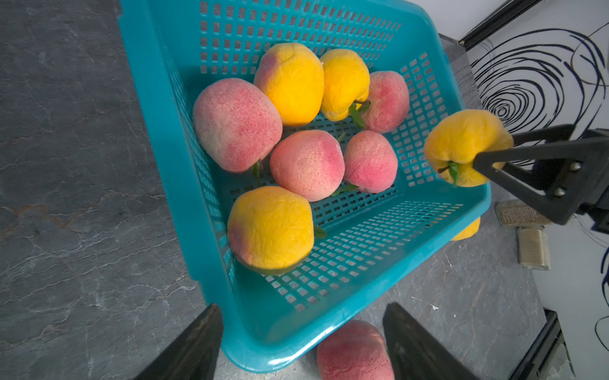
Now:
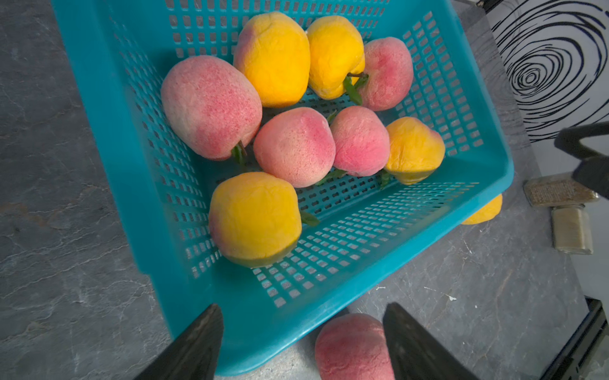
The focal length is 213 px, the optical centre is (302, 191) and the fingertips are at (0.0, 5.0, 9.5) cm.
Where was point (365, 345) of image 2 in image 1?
[365, 349]
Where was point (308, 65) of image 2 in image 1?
[322, 92]
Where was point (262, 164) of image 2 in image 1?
[278, 178]
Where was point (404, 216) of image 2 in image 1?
[401, 232]
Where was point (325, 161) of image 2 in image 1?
[336, 180]
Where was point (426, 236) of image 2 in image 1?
[422, 251]
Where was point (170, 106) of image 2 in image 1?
[204, 123]
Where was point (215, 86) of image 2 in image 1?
[248, 108]
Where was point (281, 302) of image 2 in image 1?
[302, 308]
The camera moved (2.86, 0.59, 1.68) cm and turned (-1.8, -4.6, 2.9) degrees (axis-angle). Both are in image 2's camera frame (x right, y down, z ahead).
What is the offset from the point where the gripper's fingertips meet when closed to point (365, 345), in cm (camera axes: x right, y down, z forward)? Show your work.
In image 1: (365, 349)
Lens distortion: small
With the camera's turn undone = (365, 349) rotated by (1.8, 4.6, -2.9) degrees = (390, 339)
Disparity in x = 390 - 365 = 25 px
Pixels from centre = 390 - 302 = 88 px
Depth = (focal length × move right - pixels from centre × move ahead) / disparity = (213 × 2.86 - 88 × 1.68) / 25 = (609.18 - 147.84) / 25 = 461.34 / 25 = 18.5 cm
Right of the camera ≈ 5.4 cm
Down from the camera ≈ 12.5 cm
From the fingertips = (right, down, depth) - fingertips = (5.4, 12.5, 18.5) - (0.0, 5.0, 9.5) = (5.4, 7.5, 9.0) cm
Between the fingers? no
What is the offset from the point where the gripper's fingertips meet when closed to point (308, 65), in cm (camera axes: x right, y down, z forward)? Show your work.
In image 1: (322, 92)
Lens distortion: small
With the camera's turn undone = (322, 92) rotated by (1.8, 4.6, -2.9) degrees = (334, 81)
Disparity in x = 334 - 308 = 26 px
Pixels from centre = 334 - 302 = 32 px
Depth = (focal length × move right - pixels from centre × move ahead) / disparity = (213 × 2.86 - 32 × 1.68) / 26 = (609.18 - 53.76) / 26 = 555.42 / 26 = 21.4 cm
Right of the camera ≈ 0.6 cm
Down from the camera ≈ -12.0 cm
From the fingertips = (right, down, depth) - fingertips = (0.6, -12.0, 21.4) - (0.0, 5.0, 9.5) = (0.6, -17.0, 11.9) cm
Between the fingers? no
